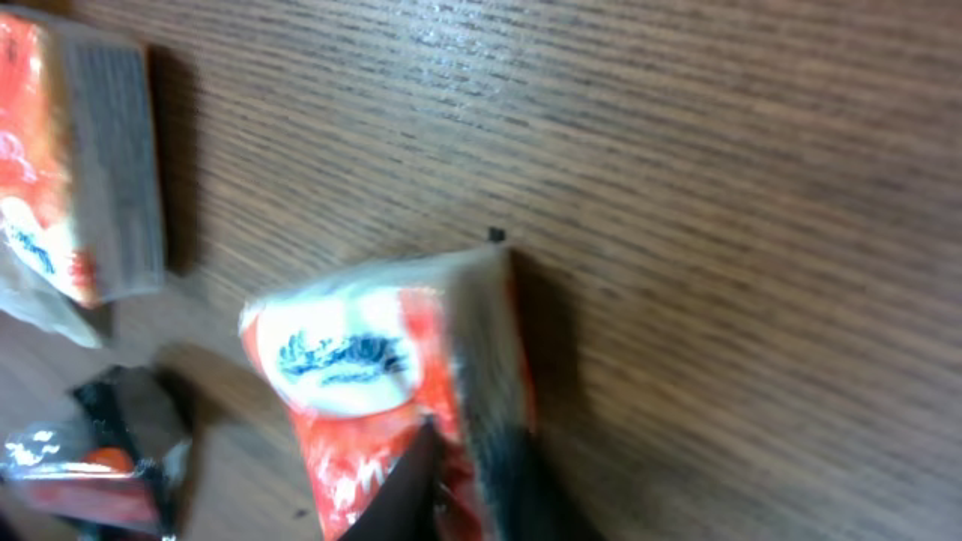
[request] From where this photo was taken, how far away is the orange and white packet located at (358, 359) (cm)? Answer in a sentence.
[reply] The range from the camera to the orange and white packet located at (358, 359) is 8.7 cm.
